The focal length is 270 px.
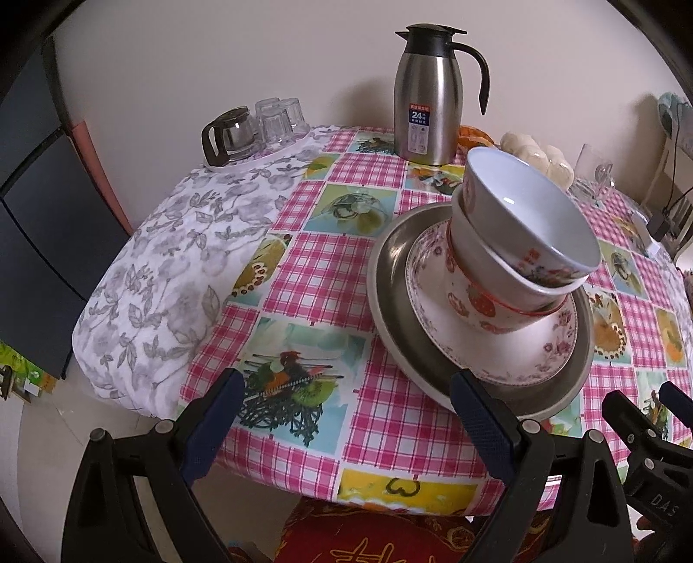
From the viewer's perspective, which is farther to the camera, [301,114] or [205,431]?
[301,114]

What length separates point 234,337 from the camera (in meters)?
0.263

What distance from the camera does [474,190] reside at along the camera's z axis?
0.125 metres

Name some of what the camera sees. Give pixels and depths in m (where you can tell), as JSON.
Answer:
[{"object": "grey floral cloth", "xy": [172, 268], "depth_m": 0.336}, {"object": "glass pot", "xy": [230, 134]}, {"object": "steel thermos jug", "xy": [427, 96], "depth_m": 0.329}, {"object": "plain pale wall", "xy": [217, 55]}]

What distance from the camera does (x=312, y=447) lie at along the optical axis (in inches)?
7.51

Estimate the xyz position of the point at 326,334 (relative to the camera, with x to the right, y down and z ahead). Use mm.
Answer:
(-18, 36, 258)

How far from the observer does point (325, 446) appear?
19.0cm

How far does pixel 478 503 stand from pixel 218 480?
2.826 ft

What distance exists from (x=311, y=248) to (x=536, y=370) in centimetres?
28.0

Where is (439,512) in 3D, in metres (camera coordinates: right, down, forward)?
(0.078, 0.178, 0.157)

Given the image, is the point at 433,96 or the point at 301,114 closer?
the point at 433,96

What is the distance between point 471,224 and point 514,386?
0.117m

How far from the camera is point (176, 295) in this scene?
305mm

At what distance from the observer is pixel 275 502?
2.058ft

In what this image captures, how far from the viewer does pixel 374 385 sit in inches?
8.77

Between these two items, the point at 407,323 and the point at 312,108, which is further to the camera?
the point at 312,108

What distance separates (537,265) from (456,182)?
13.51 inches

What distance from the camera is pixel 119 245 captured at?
998mm
